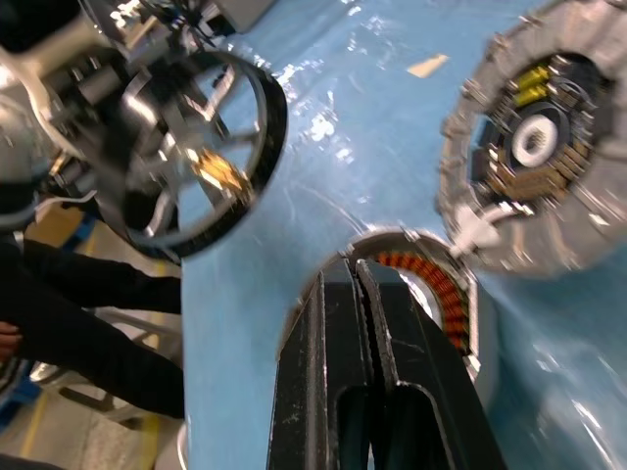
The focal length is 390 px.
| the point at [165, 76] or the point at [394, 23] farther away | the point at [394, 23] |
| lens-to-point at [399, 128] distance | 10 in |
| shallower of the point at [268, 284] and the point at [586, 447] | the point at [586, 447] |
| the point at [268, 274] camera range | 10 in |
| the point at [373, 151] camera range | 10 in |
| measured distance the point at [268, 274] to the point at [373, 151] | 4 in |
